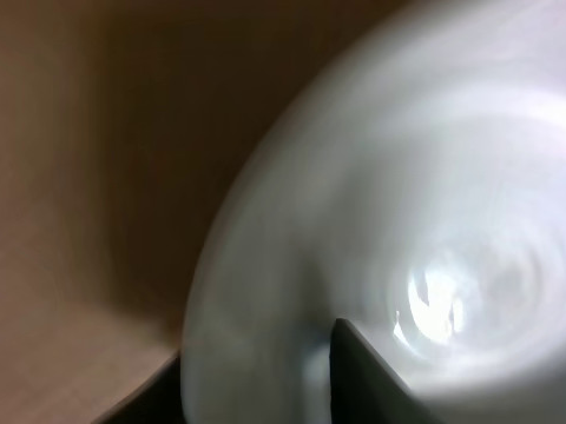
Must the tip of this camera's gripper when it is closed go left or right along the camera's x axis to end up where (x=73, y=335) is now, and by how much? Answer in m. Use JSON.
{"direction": "left", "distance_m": 0.055}

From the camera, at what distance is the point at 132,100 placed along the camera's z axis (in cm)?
9.2

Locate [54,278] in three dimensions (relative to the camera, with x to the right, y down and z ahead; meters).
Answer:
(-0.060, 0.018, 0.099)

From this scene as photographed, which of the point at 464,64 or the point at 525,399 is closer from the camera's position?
the point at 464,64

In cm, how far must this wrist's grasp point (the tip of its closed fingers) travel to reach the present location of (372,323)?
2.6

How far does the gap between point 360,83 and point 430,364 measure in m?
0.08

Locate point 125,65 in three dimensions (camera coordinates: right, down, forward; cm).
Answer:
(-3.8, -3.5, 9.0)

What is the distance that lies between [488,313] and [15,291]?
126 millimetres

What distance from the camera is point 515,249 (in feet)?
0.32

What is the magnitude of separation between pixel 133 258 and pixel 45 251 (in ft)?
0.08

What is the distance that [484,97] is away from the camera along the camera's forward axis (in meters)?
0.09

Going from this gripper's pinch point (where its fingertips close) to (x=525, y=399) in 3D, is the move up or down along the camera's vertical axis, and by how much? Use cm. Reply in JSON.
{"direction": "down", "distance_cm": 1.9}

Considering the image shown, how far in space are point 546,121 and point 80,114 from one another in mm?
112

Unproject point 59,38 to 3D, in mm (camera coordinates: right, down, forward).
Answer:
(-53, -41, 89)

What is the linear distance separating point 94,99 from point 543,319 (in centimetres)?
12.9

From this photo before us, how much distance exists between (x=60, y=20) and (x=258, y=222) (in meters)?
0.07

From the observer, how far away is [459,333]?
0.10 meters

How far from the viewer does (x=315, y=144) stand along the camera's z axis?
0.299 ft

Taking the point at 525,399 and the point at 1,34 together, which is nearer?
the point at 1,34

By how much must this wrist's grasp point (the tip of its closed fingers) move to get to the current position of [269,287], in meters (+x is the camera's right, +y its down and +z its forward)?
(-0.001, -0.015, 0.001)

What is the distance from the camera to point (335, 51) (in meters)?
0.09

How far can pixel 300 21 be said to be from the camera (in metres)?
0.09

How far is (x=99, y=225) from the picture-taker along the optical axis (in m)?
0.10

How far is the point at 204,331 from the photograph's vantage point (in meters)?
0.09
